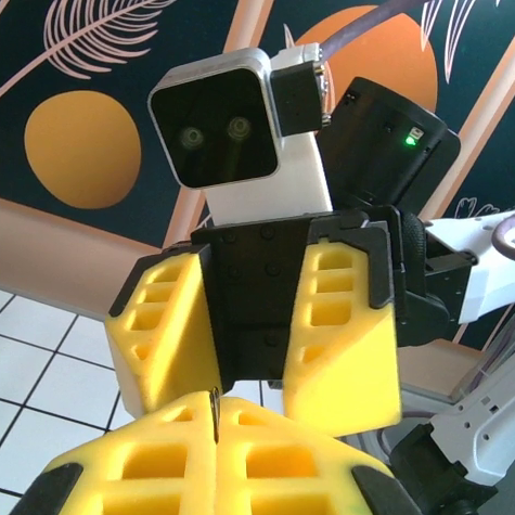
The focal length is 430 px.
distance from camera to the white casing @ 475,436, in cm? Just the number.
40.1
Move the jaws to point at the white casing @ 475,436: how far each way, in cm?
right by 25.1 / down by 25.3
